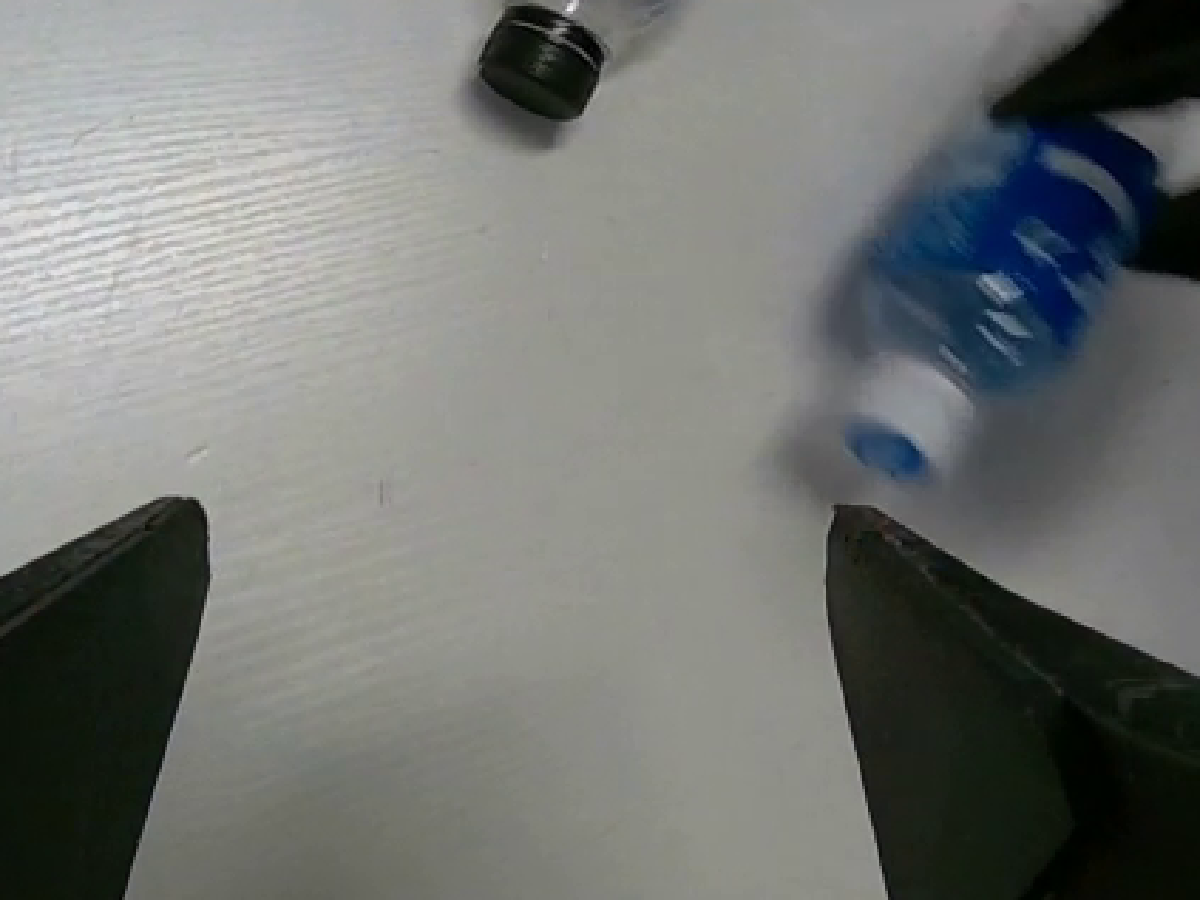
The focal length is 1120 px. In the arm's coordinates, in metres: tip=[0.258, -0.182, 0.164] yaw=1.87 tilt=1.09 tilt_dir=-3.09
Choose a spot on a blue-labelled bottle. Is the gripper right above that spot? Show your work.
Blue-labelled bottle: pixel (985, 273)
Going straight down, the gripper lands at: (286, 546)
Offset right in the image ≈ 0.165 m
Offset up in the image ≈ 0.071 m
Image right, in the arm's axes = (cos(yaw), sin(yaw)) = (cos(1.87), sin(1.87)) = (-0.295, 0.956)
Image up, in the arm's axes = (-sin(yaw), cos(yaw)) = (-0.956, -0.295)
Move = offset right * image right + offset up * image up = 0.165 * (-0.295, 0.956) + 0.071 * (-0.956, -0.295) = (-0.117, 0.137) m
New position = tip + move = (0.258, -0.182) + (-0.117, 0.137) = (0.141, -0.045) m
Distance to move = sqrt((-0.117)^2 + 0.137^2) = 0.180 m
Lined up (within 0.02 m)? 0.180 >= 0.02, so no
